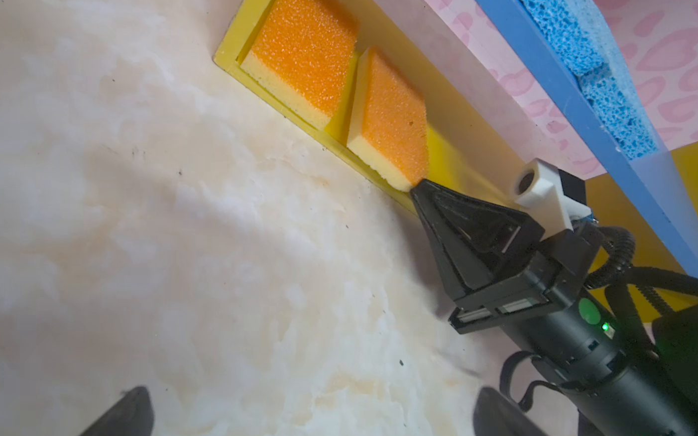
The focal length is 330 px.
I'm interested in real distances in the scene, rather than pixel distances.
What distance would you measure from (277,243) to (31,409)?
5.16 inches

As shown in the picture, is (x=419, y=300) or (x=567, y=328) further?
(x=419, y=300)

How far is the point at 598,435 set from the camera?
245 millimetres

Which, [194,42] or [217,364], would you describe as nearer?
[217,364]

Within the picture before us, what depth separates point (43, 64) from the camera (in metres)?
0.15

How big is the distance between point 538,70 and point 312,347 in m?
0.20

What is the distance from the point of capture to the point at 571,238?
0.22m

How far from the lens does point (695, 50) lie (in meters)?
0.59

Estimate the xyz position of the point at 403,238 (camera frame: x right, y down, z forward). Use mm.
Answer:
(44, 17, 295)

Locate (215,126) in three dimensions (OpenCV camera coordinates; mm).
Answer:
(-85, -54, 202)

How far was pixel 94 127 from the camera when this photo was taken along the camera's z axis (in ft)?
0.51

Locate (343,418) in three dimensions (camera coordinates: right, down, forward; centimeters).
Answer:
(-0.4, 11.4, 20.4)

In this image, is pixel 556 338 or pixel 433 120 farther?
pixel 433 120

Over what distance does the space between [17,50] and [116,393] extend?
0.513 feet

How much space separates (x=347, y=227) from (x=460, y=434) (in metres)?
0.17

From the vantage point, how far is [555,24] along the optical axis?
0.18m

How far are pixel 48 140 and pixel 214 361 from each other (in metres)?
0.13

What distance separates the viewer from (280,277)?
0.663 ft

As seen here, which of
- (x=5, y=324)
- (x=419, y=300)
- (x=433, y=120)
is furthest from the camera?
(x=433, y=120)

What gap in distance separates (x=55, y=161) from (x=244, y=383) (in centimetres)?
13.6

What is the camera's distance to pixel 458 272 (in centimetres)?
24.4

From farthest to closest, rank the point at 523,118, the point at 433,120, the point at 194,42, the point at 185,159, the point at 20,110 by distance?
the point at 523,118 → the point at 433,120 → the point at 194,42 → the point at 185,159 → the point at 20,110

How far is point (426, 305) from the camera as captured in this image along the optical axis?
29.0 cm
